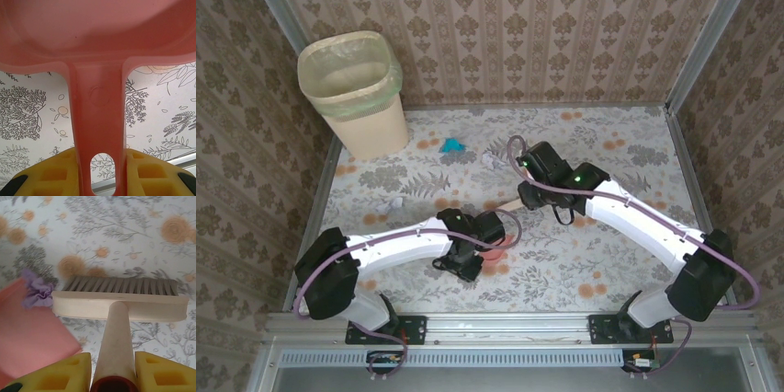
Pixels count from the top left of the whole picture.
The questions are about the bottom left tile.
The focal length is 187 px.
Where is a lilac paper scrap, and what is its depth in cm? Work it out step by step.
Location: (37, 293)
Edges: (37, 306), (37, 275)
Apparent size = 306 - 275 = 31 px
Real size ≈ 4.8 cm
Distance from the camera = focal length × real size / apparent size = 187 × 4.8 / 31 = 29.0 cm
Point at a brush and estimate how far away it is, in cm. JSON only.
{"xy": [120, 303], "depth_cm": 19.2}
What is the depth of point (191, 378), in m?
0.07
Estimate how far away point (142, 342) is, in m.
0.27
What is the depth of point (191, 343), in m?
0.27
